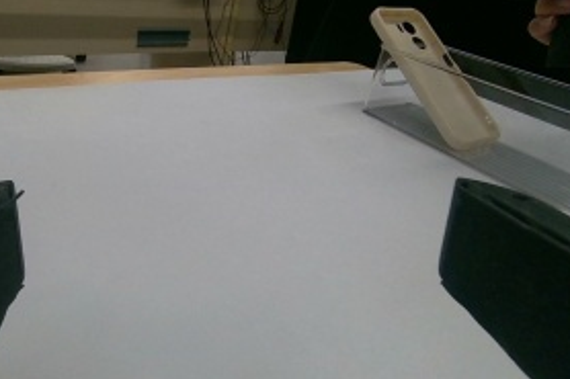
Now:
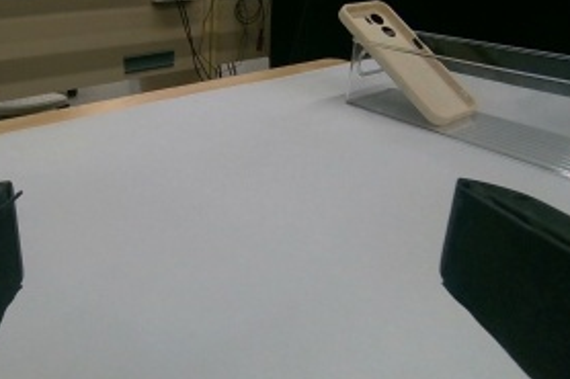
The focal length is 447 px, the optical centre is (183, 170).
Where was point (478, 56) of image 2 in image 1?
[510, 83]
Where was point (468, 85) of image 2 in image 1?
[494, 111]
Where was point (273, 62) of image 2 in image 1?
[289, 57]
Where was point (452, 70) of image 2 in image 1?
[479, 94]
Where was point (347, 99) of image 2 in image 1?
[364, 107]
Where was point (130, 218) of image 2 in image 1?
[119, 203]
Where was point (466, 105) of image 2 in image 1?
[488, 133]
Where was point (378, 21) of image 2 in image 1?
[409, 30]
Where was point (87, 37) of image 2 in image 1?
[103, 3]
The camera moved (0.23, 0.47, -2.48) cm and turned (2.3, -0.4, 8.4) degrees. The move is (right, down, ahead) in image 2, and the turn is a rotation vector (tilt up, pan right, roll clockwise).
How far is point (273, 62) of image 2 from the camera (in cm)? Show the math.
In image 1: (289, 57)
Lens distortion: small
Without the rotation = (289, 57) rotated by (-2.3, 0.4, -8.4) degrees = (275, 61)
Disparity in x = 275 - 273 = 2 px, too small to triangulate
Estimated depth: about 163.0 cm
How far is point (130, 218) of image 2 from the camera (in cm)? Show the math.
In image 1: (119, 203)
Lens distortion: small
Without the rotation = (119, 203) rotated by (-2.3, 0.4, -8.4) degrees = (129, 230)
Disparity in y = 230 - 218 = 12 px
Pixels from centre = 230 - 170 = 60 px
Depth = (focal length * move down - pixels from centre * move ahead) / disparity = (447 * 0.47 - 60 * (-2.48)) / 12 = (210.09 - (-148.8)) / 12 = 358.89 / 12 = 29.9 cm
